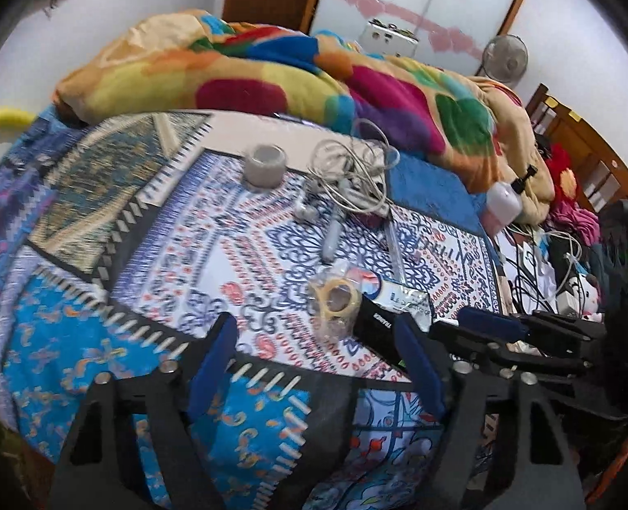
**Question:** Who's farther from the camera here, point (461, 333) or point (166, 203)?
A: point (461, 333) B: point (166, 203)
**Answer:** B

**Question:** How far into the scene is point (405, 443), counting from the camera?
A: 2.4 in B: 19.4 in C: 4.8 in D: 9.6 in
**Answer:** C

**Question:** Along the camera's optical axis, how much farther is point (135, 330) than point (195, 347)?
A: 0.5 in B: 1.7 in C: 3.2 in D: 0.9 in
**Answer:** B

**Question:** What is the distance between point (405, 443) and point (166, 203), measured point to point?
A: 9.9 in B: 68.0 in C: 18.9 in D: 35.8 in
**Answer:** A

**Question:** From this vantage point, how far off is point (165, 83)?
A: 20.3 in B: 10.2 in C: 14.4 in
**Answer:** B

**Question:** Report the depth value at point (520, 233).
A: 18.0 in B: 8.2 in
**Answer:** A

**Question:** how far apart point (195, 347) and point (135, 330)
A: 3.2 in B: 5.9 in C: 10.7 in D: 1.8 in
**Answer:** A

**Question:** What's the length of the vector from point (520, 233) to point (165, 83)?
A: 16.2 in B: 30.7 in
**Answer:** B

